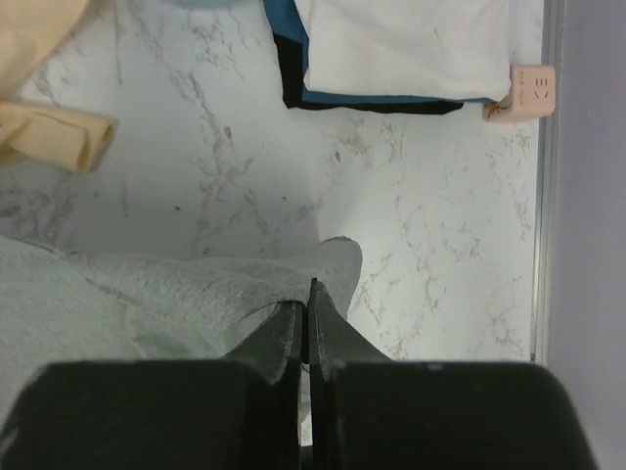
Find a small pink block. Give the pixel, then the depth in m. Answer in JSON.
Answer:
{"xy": [528, 93], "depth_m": 0.431}

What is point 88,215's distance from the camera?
15.92 inches

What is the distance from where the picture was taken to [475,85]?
39.3cm

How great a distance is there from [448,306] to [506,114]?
246mm

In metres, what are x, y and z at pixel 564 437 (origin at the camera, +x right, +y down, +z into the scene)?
(0.020, 0.016, 0.030)

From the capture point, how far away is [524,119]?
467mm

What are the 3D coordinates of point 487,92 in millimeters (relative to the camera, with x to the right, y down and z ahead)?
(185, -150, 398)

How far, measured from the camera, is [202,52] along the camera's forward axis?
41.3cm

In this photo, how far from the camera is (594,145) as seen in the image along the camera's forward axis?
50.3cm

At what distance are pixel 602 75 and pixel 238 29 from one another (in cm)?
46.3

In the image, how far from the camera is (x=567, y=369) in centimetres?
55.4

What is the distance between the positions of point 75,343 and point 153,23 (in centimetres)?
34.1

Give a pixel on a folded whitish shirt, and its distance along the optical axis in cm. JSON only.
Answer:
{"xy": [401, 39], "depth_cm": 38.2}

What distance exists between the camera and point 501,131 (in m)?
0.492

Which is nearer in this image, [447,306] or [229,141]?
[229,141]

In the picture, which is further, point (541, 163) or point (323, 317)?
point (541, 163)

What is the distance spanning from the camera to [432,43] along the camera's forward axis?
0.386m

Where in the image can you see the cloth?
[147,294]

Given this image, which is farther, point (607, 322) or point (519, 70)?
point (607, 322)

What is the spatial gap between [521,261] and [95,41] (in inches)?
22.62
